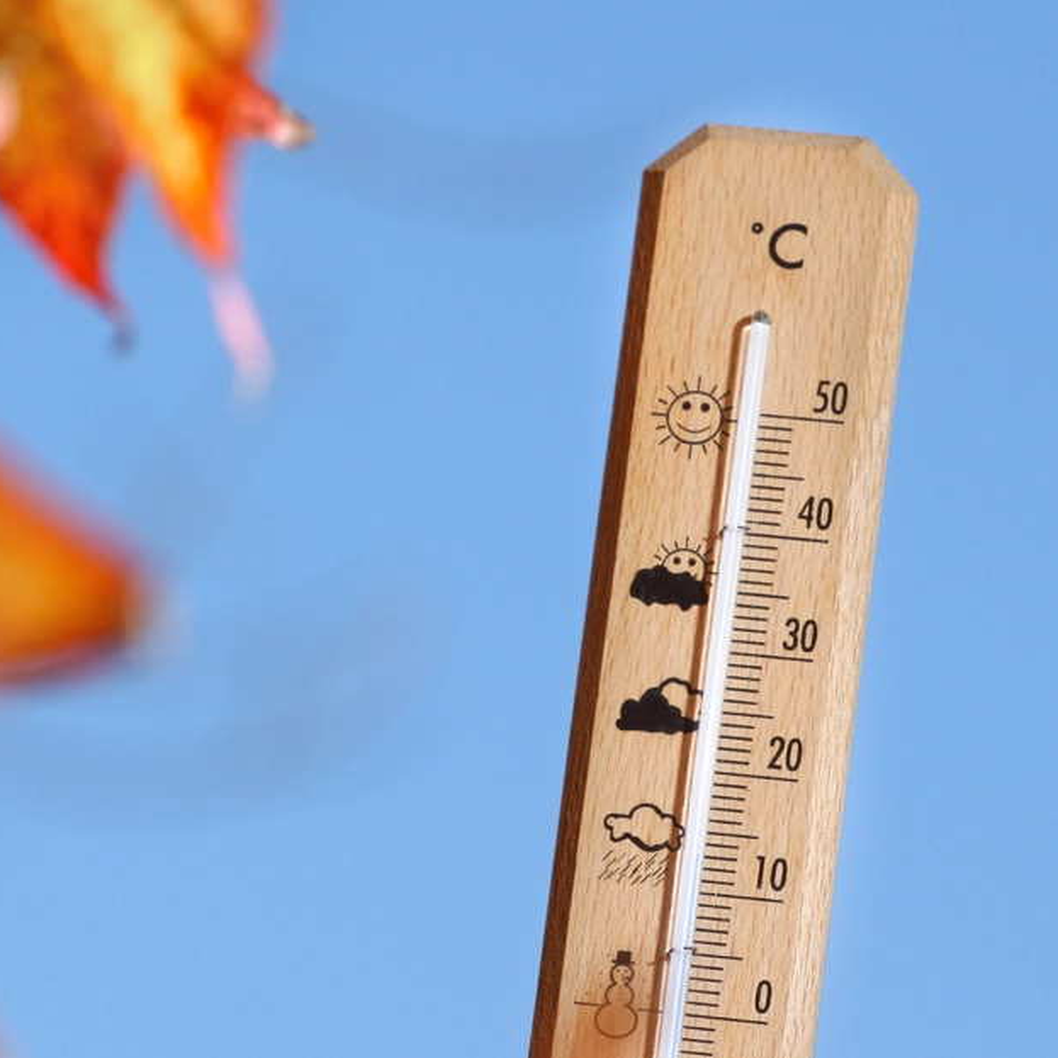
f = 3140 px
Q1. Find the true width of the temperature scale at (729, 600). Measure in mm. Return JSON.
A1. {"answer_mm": 36}

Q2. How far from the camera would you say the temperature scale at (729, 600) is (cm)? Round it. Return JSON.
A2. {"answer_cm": 41}

